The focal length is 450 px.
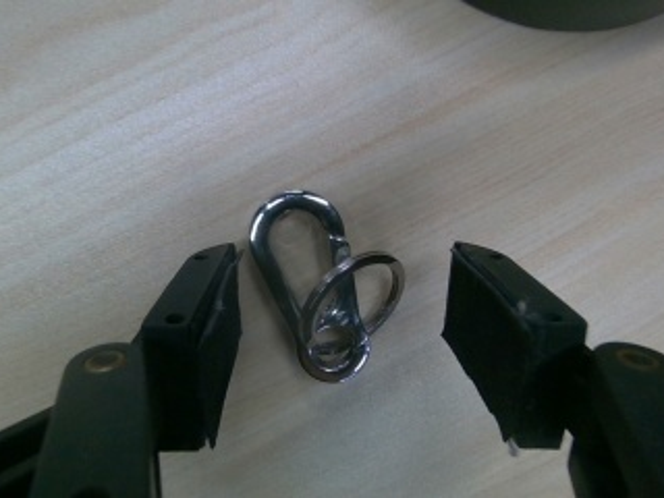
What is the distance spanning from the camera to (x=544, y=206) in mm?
129

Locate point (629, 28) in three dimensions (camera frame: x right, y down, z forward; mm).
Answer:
(82, -61, 129)

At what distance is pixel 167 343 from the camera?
6.4cm

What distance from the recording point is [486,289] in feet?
0.27

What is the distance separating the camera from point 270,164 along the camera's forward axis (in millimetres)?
109

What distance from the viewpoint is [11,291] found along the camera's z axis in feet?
0.32

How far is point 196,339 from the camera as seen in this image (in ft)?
0.22

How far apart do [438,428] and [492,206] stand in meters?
0.06

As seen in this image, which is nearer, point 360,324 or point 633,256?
point 360,324

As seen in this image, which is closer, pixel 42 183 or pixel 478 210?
pixel 42 183

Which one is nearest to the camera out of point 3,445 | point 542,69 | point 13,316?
point 3,445

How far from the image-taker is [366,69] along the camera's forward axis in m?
0.11

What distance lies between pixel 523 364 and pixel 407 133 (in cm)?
6.6

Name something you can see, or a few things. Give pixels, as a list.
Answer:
- split key ring [357, 297]

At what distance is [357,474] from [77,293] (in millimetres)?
87

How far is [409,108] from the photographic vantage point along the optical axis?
116 millimetres

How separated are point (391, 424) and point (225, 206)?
7.4cm

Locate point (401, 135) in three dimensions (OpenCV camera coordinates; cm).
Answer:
(1.7, -2.9, 11.6)
